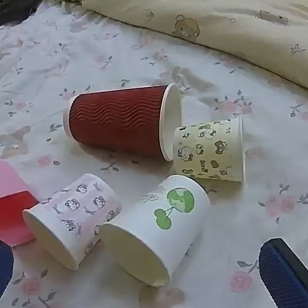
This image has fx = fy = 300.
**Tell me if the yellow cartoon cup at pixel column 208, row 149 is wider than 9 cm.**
no

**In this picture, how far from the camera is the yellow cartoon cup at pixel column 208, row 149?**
28.2 cm

